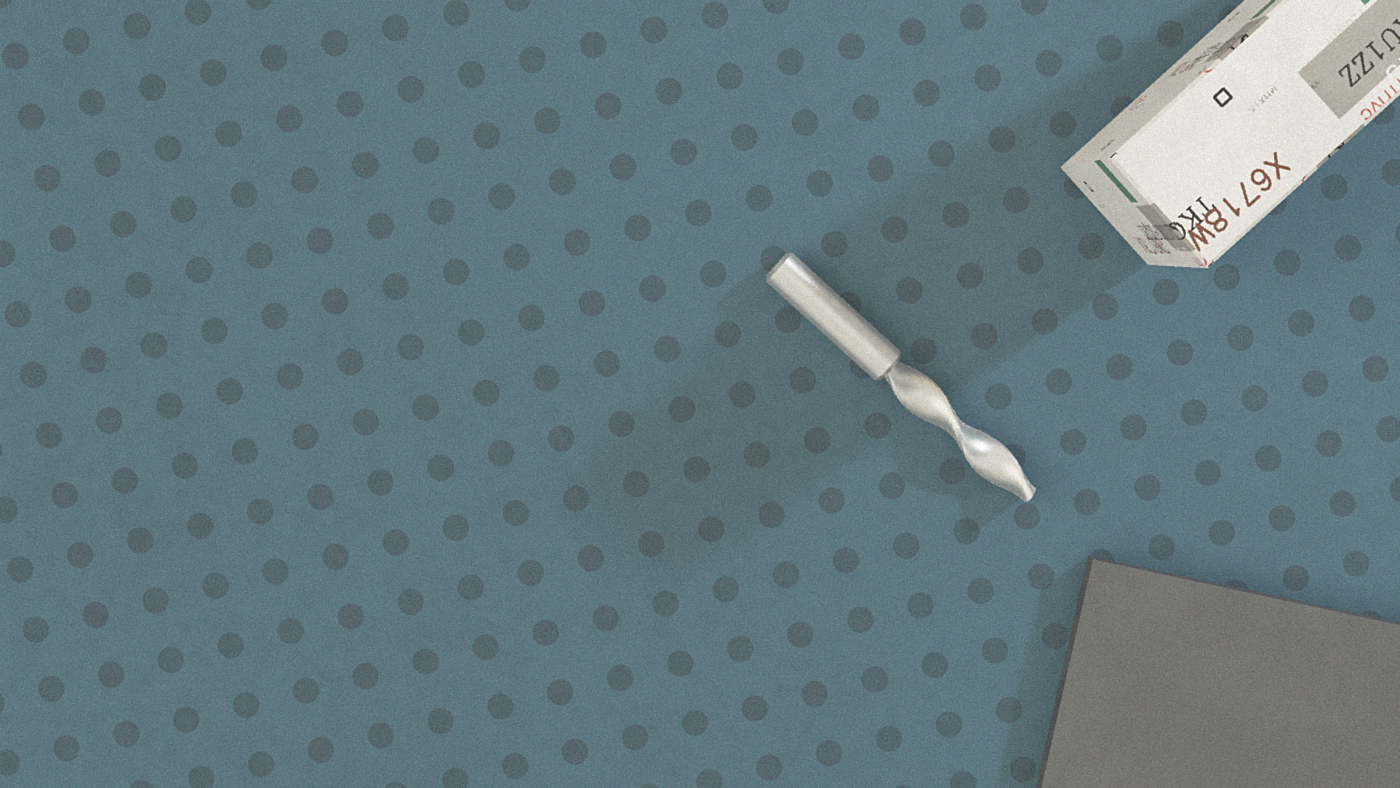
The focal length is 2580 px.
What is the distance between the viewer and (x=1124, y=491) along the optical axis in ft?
1.938

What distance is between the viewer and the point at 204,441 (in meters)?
0.590

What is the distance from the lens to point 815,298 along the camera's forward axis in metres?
0.579

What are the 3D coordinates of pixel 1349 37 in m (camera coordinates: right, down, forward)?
(0.130, -0.071, 0.515)

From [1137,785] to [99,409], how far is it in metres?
0.252

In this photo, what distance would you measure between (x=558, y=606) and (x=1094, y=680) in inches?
4.86

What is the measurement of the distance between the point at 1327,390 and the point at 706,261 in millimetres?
145

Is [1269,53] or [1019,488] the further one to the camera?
[1019,488]

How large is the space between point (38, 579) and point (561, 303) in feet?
0.446

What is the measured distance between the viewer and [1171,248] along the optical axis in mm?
539

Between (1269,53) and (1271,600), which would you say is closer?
(1269,53)

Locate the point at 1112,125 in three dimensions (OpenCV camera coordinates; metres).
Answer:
(0.092, -0.060, 0.573)

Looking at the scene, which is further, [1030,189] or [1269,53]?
[1030,189]

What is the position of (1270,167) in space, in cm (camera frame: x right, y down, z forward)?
(11.4, -4.5, 51.7)

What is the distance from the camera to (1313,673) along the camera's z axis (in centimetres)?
58.6

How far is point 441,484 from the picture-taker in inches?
23.24

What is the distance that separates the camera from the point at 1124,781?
58.7 centimetres

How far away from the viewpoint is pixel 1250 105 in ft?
1.693

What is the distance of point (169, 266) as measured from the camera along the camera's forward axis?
587mm

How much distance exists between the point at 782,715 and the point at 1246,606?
0.356 feet

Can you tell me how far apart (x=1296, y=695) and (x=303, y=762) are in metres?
0.228
